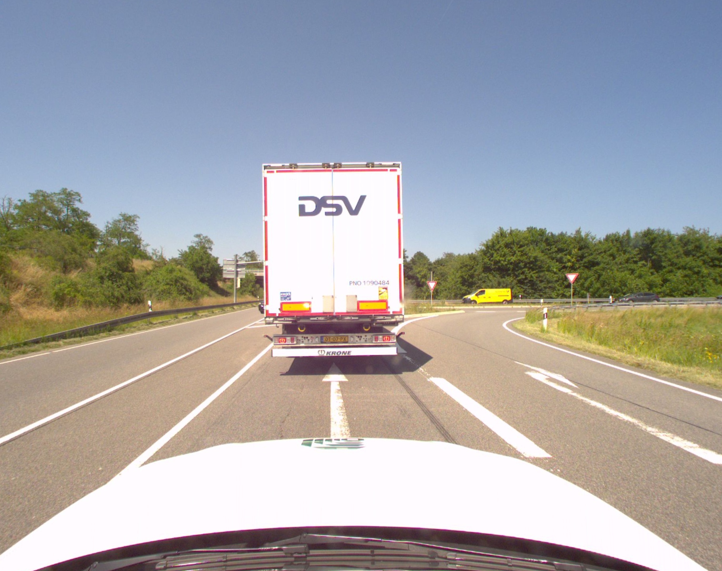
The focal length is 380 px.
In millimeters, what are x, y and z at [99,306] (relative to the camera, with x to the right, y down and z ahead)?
(-16840, 1334, 23150)

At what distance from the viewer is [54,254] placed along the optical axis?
2676 cm

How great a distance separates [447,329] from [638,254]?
5373 cm

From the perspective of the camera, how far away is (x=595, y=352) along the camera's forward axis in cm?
1084

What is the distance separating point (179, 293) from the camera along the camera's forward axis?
3351 centimetres

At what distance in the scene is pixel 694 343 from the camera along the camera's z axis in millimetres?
10601

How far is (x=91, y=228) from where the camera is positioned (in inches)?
2395

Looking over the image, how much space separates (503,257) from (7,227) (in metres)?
64.7

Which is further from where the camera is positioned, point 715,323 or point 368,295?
point 715,323

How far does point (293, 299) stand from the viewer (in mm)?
7371

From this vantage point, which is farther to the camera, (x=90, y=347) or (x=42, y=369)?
(x=90, y=347)

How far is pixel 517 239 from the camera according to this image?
174 feet

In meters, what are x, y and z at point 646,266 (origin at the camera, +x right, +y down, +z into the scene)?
(38.94, -2.56, 56.90)

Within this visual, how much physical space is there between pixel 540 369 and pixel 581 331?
1065 cm

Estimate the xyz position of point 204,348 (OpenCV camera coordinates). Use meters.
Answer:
(-4.60, 1.81, 10.80)

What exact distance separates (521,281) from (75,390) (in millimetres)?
54195

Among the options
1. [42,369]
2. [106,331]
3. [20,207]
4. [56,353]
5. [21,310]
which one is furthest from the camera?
[20,207]

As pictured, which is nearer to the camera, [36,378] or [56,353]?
[36,378]

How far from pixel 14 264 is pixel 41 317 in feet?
30.6

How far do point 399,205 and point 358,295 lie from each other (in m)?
1.83

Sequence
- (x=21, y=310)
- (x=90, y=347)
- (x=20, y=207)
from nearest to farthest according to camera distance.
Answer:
1. (x=90, y=347)
2. (x=21, y=310)
3. (x=20, y=207)

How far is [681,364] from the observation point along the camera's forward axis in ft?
29.2

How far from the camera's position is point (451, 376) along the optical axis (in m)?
7.22
